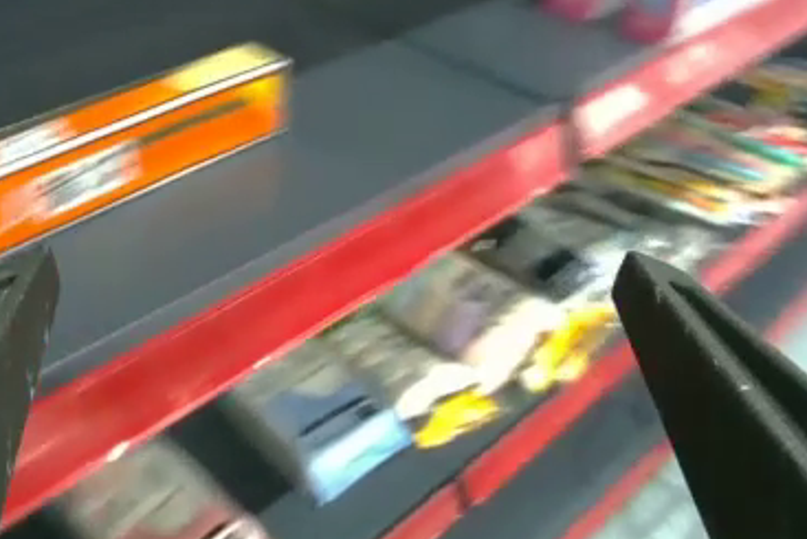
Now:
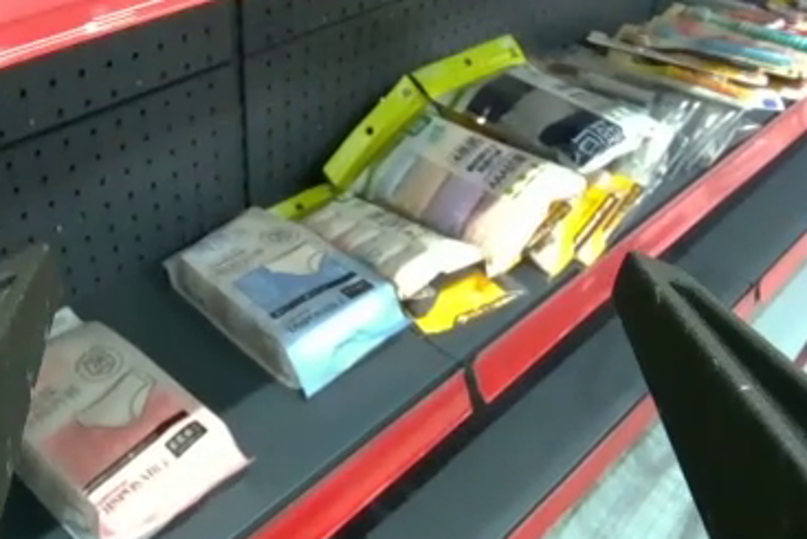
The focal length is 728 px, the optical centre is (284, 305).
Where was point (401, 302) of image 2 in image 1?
[405, 420]
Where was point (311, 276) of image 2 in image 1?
[330, 398]
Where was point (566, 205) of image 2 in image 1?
[549, 335]
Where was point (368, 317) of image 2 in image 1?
[377, 436]
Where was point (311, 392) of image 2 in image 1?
[325, 501]
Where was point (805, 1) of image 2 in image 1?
[791, 105]
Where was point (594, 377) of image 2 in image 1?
[585, 448]
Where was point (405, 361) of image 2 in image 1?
[406, 473]
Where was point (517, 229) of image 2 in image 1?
[507, 355]
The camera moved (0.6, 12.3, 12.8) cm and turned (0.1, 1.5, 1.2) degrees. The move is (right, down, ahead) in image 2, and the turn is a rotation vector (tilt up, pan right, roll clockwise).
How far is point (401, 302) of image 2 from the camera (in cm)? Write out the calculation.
Match in image 1: (405, 420)
Lens distortion: small
Without the rotation = (405, 420) rotated by (-0.1, -1.5, -1.2) degrees = (388, 418)
Shift in y = 418 - 302 = 116 px
Pixels from centre = 418 - 305 = 113 px
Depth = (focal length * move down - pixels from centre * move ahead) / shift = (728 * 12.3 - 113 * 12.8) / 116 = (8954.4 - 1446.4) / 116 = 7508 / 116 = 64.7 cm
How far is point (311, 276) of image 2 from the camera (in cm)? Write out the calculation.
Match in image 1: (330, 398)
Lens distortion: small
Without the rotation = (330, 398) rotated by (-0.1, -1.5, -1.2) degrees = (313, 398)
Shift in y = 398 - 276 = 122 px
Pixels from centre = 398 - 305 = 93 px
Depth = (focal length * move down - pixels from centre * move ahead) / shift = (728 * 12.3 - 93 * 12.8) / 122 = (8954.4 - 1190.4) / 122 = 7764 / 122 = 63.6 cm
